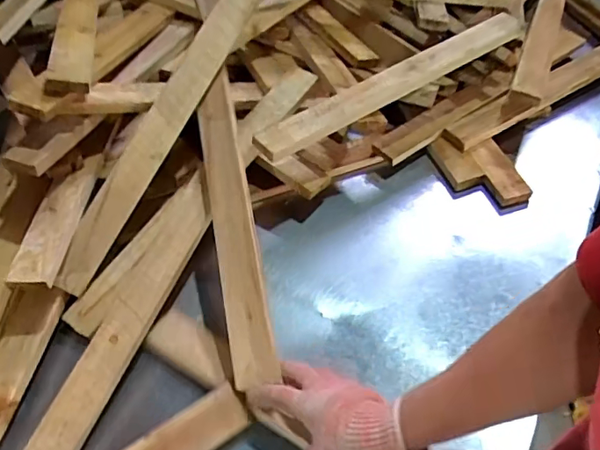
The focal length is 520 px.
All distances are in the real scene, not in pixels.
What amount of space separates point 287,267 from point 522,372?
15.04 inches

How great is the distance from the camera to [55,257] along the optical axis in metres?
0.65

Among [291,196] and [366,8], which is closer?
[291,196]

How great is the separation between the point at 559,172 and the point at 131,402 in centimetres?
85.8

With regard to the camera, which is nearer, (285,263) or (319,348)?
(319,348)

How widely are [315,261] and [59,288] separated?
0.34 meters

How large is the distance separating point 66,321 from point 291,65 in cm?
57.6

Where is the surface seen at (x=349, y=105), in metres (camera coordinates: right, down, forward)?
(0.073, -0.177, 0.773)

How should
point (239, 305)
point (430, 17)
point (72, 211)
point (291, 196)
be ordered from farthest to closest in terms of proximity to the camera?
point (430, 17), point (291, 196), point (72, 211), point (239, 305)

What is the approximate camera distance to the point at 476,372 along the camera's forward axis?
0.44 meters

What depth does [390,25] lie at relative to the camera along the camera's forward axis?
101.3 cm

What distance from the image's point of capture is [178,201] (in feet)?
2.42

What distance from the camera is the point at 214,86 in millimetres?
816

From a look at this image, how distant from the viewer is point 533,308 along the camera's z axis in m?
0.42

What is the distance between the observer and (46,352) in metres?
0.67

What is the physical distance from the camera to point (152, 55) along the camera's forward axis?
0.96 metres

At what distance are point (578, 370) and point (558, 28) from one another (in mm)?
921

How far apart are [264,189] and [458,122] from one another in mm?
359

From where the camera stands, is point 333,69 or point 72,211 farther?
point 333,69

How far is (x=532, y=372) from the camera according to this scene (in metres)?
0.42

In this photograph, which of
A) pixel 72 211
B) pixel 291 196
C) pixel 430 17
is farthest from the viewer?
pixel 430 17

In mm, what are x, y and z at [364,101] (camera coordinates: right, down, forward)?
(97, -186, 789)

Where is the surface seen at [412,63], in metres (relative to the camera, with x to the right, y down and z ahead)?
(0.184, -0.263, 0.855)
